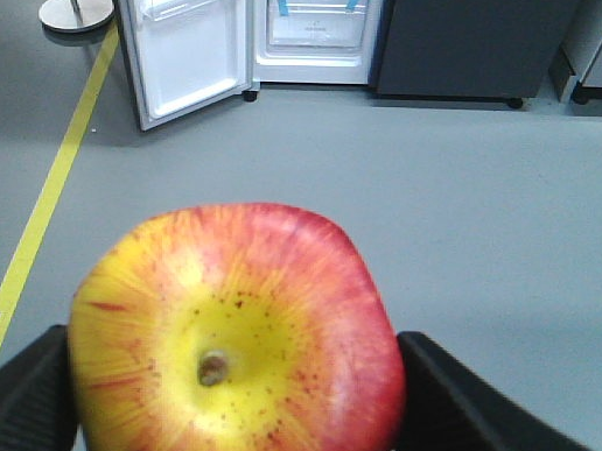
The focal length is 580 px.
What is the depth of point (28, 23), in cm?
217.2
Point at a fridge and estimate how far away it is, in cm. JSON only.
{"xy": [209, 34], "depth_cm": 157.6}
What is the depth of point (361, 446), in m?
0.100
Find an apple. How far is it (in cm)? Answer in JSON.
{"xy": [237, 361], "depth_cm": 10.4}
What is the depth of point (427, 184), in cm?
156.5
